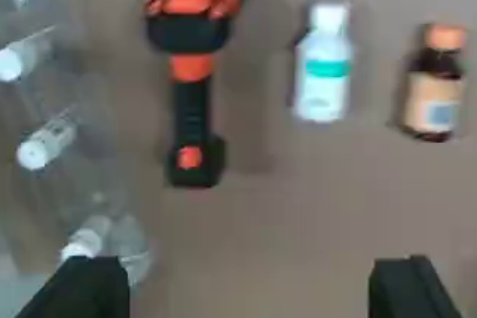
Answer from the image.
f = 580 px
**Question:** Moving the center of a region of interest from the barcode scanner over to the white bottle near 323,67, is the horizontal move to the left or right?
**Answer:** right

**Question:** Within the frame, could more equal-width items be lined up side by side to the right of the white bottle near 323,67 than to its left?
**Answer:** no

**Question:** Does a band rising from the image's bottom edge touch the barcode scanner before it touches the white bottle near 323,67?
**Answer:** no

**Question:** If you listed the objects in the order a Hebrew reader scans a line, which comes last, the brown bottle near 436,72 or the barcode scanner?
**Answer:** the barcode scanner

